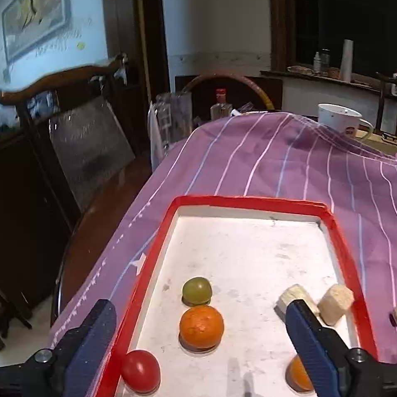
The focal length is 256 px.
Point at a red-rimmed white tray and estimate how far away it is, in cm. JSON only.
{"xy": [246, 202], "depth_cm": 31.8}
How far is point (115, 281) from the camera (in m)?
0.270
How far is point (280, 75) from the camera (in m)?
1.349
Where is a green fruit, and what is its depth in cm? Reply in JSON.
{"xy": [197, 290], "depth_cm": 22.4}
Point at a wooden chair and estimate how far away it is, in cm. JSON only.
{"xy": [66, 129], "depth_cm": 52.5}
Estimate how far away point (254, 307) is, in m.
0.227
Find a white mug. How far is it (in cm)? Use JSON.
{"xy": [340, 119], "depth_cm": 43.1}
